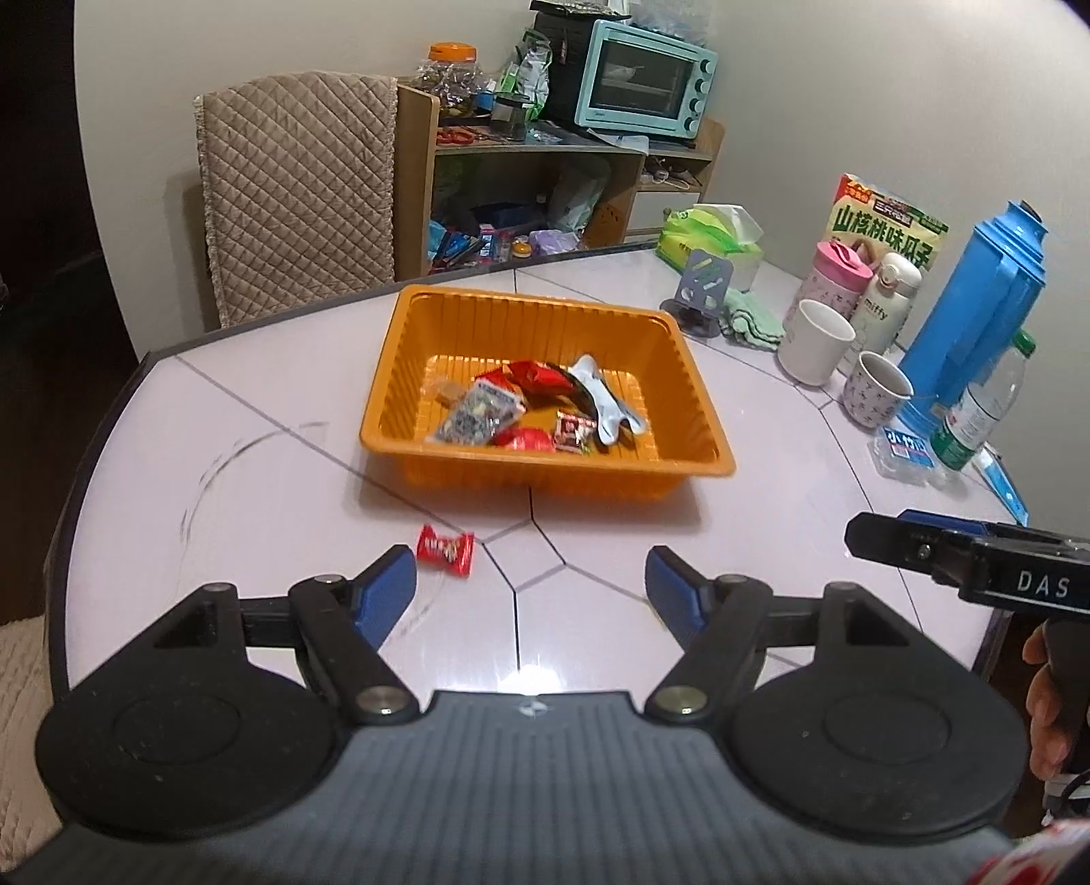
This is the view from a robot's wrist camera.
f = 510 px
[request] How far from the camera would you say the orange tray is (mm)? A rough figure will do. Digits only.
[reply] 494
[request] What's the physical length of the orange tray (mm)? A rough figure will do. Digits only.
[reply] 276
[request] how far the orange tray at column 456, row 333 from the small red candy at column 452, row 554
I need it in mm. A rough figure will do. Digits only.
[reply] 238
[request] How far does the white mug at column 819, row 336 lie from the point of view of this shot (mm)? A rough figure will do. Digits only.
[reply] 532
